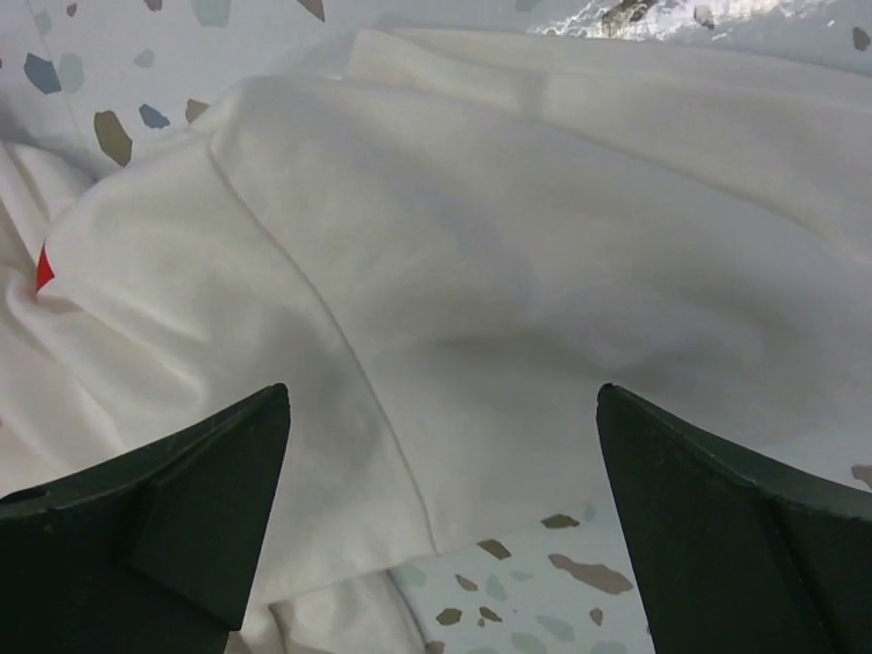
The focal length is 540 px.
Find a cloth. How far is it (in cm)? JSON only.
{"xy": [461, 235], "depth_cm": 16.6}
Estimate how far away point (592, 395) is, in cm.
17.3
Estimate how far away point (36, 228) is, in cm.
21.4
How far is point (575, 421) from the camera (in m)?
0.178
